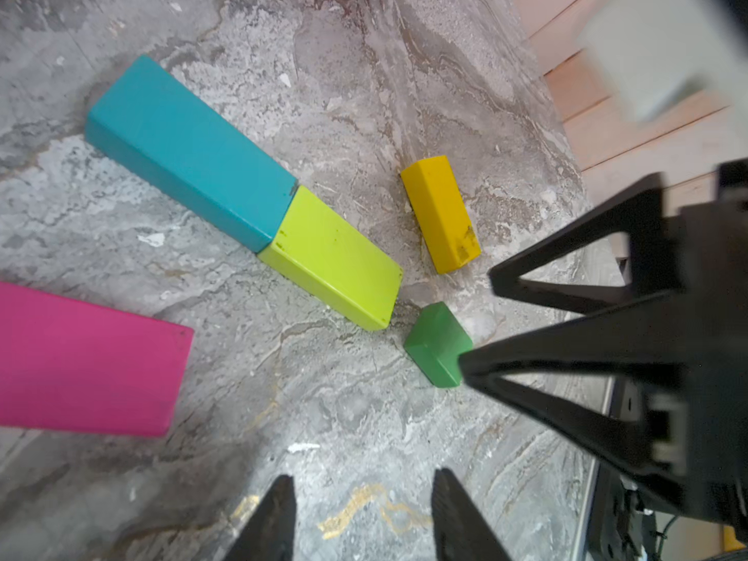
width (the lime block at (333, 257)) = 1.2 inches
length of the lime block at (333, 257) = 2.3 inches
measured depth of the magenta block at (24, 347) = 3.1 inches
more remote of the lime block at (333, 257) and the teal block at (190, 150) = The lime block
